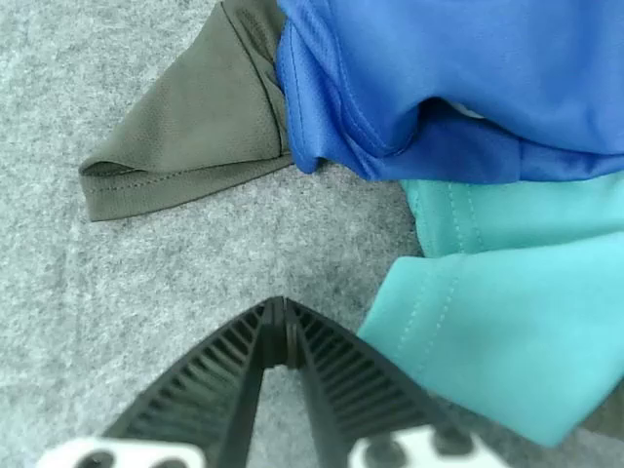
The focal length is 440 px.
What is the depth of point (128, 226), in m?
0.166
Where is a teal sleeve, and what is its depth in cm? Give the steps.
Location: (510, 331)
Opposite edges: (487, 253), (507, 426)
Size in the image = sqrt((507 - 487)**2 + (426 - 253)**2) = 174 px
Physical size ~ 4.3 cm
Depth = focal length * physical size / size in the image = 440 * 4.3 / 174 = 10.9 cm
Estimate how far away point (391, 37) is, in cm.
11.9
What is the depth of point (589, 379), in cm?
10.3
